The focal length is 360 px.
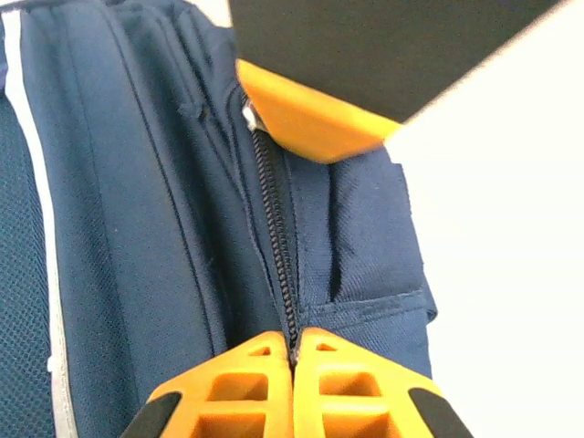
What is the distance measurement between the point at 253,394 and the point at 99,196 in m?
0.10

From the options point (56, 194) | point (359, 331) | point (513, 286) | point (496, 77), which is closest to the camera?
point (359, 331)

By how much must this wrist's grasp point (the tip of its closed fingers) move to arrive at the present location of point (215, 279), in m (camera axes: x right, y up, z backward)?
(-0.026, 0.012, -0.029)

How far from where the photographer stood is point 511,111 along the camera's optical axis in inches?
8.02

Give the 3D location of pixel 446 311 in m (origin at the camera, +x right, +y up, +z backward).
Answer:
(0.076, -0.045, -0.169)

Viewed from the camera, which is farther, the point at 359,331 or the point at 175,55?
the point at 175,55

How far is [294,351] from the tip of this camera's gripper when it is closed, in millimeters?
17

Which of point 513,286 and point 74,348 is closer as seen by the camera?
point 74,348

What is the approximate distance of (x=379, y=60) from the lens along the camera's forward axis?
6.1cm

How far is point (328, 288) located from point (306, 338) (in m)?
0.02

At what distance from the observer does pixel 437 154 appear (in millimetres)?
199

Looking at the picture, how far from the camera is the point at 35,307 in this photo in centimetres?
11.6

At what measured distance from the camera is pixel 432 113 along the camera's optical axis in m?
0.21

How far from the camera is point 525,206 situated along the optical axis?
0.599ft

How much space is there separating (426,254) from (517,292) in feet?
0.15

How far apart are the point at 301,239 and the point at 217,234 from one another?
4.0cm

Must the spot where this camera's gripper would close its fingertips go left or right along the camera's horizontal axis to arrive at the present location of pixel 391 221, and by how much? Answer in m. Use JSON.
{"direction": "right", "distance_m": 0.033}

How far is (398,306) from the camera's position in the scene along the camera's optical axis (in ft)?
0.36

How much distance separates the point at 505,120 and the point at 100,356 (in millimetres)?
228

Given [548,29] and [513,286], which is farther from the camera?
[548,29]

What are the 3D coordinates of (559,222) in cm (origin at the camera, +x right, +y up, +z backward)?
(13.7, -0.3, -17.8)

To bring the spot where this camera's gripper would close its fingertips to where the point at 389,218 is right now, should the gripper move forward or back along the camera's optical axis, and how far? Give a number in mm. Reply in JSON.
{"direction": "forward", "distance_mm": 23}

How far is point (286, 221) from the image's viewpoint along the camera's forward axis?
0.10 m

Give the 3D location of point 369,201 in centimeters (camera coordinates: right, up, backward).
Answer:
(2.6, 0.5, -11.4)

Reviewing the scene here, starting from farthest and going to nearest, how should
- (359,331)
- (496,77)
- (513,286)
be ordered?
1. (496,77)
2. (513,286)
3. (359,331)

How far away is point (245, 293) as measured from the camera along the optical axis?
122 mm

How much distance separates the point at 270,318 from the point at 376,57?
8.6cm
